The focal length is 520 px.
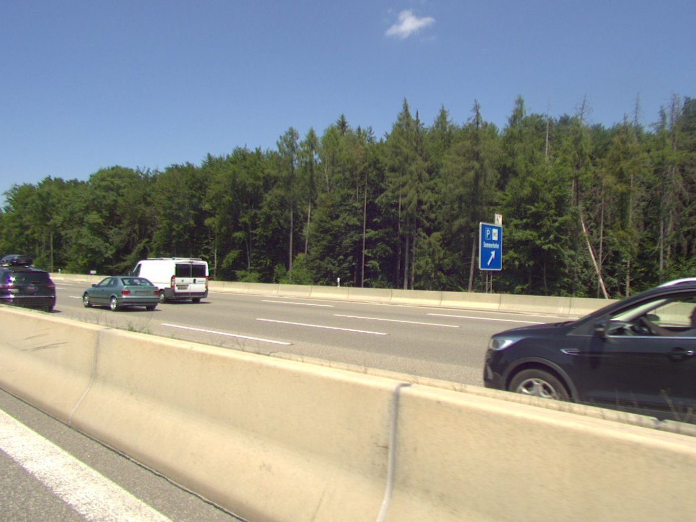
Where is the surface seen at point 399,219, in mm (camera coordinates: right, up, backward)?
(7135, 5643, -71350)

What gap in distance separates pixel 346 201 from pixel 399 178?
13.3m

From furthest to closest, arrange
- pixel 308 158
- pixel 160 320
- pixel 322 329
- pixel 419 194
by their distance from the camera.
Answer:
pixel 308 158 > pixel 419 194 > pixel 160 320 > pixel 322 329

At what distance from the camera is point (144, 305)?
19.1m

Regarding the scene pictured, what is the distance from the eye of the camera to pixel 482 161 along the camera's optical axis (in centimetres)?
5330

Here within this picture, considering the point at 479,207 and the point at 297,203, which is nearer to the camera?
the point at 479,207

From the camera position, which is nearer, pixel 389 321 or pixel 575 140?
pixel 389 321

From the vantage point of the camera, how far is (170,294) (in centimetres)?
1910

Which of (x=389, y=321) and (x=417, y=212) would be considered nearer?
(x=389, y=321)

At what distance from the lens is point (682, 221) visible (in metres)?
39.9

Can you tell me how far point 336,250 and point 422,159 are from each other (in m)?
16.1

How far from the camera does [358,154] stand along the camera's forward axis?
73.8m

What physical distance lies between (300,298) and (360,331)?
20645 millimetres

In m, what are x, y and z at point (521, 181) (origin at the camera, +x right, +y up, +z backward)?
(16.95, 7.57, -49.93)

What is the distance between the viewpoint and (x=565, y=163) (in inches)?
2033

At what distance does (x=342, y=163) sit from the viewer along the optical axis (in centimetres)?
7189

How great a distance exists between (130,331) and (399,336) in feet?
24.2

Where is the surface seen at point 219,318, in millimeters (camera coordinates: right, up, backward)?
(-4735, -2060, -19519)

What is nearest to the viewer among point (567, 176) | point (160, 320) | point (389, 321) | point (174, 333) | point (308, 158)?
point (174, 333)

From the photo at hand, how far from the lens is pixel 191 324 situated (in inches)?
655

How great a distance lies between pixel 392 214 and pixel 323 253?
11.0 metres

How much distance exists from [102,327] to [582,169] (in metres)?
45.7

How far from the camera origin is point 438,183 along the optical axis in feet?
221
